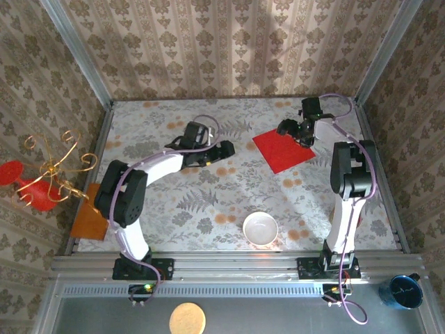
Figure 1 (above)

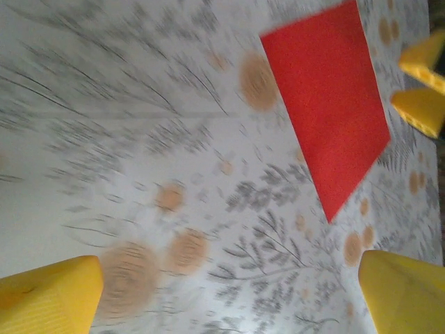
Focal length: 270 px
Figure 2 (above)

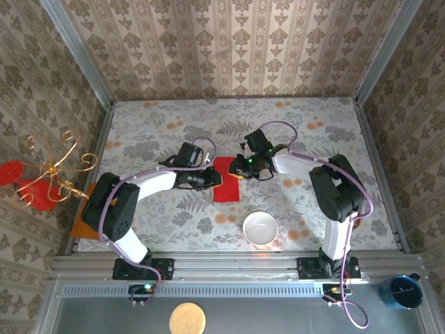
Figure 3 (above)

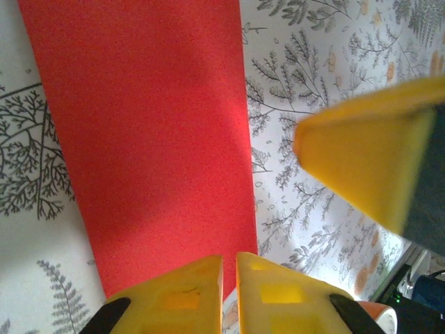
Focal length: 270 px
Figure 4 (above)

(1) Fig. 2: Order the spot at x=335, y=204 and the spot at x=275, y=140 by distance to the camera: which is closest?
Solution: the spot at x=275, y=140
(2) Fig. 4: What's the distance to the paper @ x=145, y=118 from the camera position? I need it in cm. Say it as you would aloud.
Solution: eleven centimetres
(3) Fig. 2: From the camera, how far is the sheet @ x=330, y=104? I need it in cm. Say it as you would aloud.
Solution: twenty-nine centimetres
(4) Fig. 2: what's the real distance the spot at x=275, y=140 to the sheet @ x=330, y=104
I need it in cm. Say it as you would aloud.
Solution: ten centimetres
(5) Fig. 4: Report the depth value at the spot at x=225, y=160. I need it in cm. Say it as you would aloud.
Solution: fifteen centimetres
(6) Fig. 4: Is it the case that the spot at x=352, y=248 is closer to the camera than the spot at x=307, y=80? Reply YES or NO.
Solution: NO
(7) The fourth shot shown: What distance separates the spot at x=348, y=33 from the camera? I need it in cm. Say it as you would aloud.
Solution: twenty-two centimetres
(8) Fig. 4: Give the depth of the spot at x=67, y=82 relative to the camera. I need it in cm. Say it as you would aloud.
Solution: nine centimetres
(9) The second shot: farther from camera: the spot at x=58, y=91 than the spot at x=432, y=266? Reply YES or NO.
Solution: YES
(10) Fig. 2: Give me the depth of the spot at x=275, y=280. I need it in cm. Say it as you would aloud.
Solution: twenty-three centimetres
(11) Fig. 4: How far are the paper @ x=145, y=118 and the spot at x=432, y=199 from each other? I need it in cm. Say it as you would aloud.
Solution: ten centimetres
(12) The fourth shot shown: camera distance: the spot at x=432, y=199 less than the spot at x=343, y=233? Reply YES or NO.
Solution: YES
